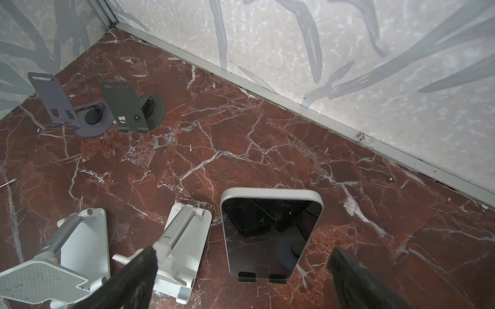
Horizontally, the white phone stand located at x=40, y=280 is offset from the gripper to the left.
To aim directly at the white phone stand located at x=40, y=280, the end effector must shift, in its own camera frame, down.
